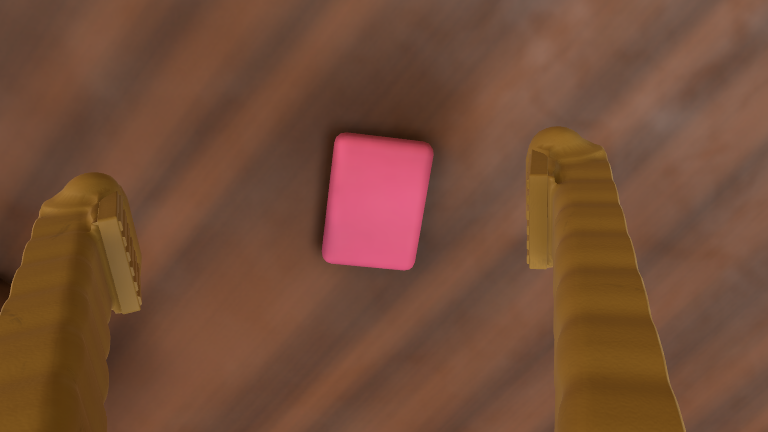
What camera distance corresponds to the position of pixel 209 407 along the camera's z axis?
1.071ft

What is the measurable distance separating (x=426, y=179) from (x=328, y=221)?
4.8cm

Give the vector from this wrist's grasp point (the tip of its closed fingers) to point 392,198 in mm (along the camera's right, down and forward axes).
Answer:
(23, -2, 46)

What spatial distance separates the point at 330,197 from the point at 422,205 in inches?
1.63

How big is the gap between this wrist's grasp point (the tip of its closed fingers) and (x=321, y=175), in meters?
0.055

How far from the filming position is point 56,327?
132 mm

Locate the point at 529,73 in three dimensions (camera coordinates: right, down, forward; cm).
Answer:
(6.4, -6.2, 27.5)

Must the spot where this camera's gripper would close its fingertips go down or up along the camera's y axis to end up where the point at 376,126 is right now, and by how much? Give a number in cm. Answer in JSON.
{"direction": "up", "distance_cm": 3.4}

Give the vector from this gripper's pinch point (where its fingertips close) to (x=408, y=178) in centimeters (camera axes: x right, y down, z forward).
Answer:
(3.0, -1.1, 4.3)

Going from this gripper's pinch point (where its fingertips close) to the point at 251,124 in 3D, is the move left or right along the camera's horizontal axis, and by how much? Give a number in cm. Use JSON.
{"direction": "left", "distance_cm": 3.9}

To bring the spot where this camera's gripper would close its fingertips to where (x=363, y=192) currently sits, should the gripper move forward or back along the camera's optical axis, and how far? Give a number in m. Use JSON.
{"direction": "forward", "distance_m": 0.044}

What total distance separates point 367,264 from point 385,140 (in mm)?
59

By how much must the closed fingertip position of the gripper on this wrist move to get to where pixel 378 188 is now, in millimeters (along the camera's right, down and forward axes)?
(17, -7, 44)

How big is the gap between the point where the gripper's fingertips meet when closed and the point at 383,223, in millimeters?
54

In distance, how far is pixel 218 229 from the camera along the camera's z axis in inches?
11.46

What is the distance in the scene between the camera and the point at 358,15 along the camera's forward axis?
26.1 centimetres

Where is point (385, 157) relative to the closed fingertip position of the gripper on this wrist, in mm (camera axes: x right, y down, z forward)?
(20, -20, 39)

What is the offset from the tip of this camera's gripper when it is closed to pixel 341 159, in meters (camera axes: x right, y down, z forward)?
(0.001, -0.019, 0.038)

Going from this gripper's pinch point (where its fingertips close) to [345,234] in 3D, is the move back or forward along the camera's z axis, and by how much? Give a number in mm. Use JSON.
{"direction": "forward", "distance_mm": 51}

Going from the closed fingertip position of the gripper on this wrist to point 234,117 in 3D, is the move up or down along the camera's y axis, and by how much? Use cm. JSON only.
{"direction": "up", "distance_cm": 3.7}
